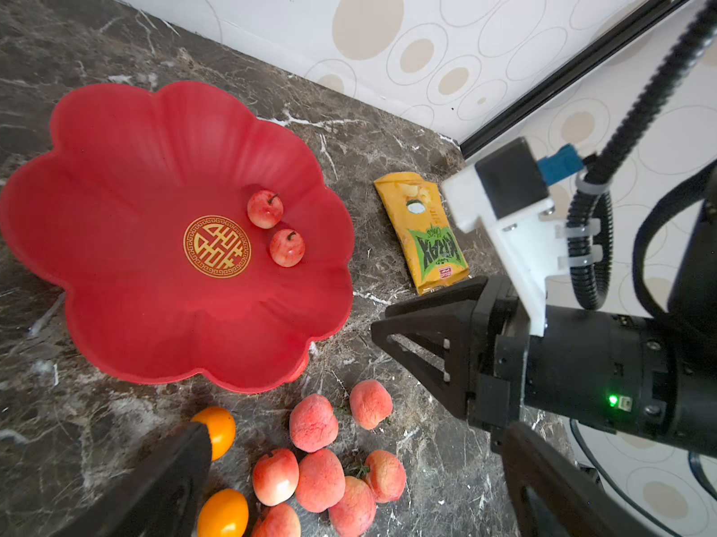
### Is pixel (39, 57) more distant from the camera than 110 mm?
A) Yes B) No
A

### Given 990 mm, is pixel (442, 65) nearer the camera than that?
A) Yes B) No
A

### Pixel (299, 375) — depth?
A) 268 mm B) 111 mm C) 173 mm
A

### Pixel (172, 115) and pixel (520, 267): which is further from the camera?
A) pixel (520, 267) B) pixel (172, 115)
B

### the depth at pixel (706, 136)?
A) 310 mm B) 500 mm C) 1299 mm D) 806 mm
B

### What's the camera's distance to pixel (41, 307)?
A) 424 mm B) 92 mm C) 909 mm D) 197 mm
D

